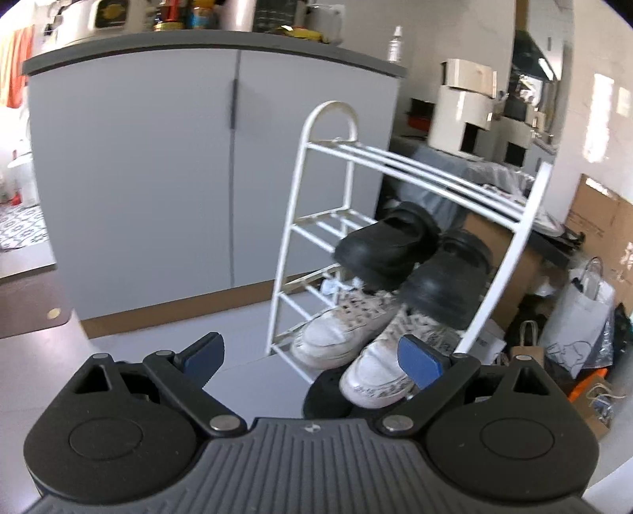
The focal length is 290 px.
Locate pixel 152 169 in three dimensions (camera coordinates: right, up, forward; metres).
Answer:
(-0.351, 0.215, 0.538)

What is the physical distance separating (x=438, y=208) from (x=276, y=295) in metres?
0.593

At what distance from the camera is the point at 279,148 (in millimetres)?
666

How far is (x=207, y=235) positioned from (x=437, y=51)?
1291 mm

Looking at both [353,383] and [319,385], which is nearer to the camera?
[353,383]

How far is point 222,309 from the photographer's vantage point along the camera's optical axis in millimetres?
859

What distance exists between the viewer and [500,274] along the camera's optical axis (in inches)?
12.41

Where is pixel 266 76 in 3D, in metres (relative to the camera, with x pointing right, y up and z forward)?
(-0.108, 0.426, 0.546)

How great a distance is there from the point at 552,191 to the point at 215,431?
122.9 centimetres

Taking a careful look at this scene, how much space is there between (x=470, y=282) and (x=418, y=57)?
1286 mm

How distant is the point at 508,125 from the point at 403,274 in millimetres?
1156

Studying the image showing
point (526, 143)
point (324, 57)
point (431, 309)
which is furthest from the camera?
point (526, 143)

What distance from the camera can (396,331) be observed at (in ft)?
1.560

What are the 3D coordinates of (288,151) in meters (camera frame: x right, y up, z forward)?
(-0.065, 0.289, 0.683)

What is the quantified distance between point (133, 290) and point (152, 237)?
164 millimetres

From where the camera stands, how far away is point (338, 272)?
78.4 centimetres

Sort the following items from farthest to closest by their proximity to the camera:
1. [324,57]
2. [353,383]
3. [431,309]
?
[324,57] → [353,383] → [431,309]

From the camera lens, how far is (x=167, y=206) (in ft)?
1.981

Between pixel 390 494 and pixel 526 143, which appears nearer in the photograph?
pixel 390 494

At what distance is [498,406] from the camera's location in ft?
0.187

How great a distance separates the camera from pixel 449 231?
1.323 feet

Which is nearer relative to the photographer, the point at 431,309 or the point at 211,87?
the point at 431,309

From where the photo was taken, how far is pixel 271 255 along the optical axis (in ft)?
2.746
